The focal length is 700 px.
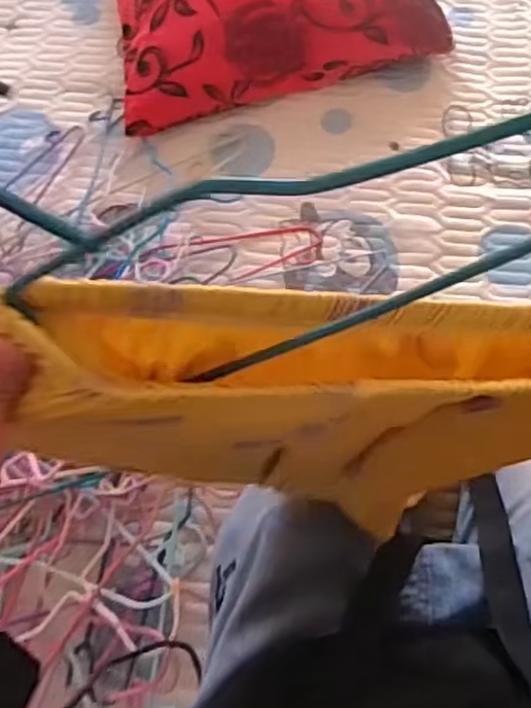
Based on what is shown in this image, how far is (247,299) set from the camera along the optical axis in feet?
0.944

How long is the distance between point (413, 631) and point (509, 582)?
90 millimetres

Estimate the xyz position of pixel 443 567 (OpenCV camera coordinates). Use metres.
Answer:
(0.155, 0.173, 0.637)

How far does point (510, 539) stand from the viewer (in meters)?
0.628

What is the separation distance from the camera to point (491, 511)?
66.8cm

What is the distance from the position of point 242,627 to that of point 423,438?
209 mm

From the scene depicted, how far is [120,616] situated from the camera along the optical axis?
808 mm

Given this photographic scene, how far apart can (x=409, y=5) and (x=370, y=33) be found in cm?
7.3

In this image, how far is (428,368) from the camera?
388mm

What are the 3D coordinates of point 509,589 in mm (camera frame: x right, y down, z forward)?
(197, 179, 590)

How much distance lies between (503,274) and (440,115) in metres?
0.256

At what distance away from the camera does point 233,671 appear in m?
0.601

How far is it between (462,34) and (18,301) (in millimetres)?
930

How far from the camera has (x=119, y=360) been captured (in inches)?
11.97

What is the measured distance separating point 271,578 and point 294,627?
0.039 meters

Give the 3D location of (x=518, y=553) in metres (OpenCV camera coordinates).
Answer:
(0.213, 0.159, 0.609)

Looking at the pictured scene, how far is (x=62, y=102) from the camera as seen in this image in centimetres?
103.1

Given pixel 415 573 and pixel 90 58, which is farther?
pixel 90 58

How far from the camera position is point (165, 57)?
3.085ft
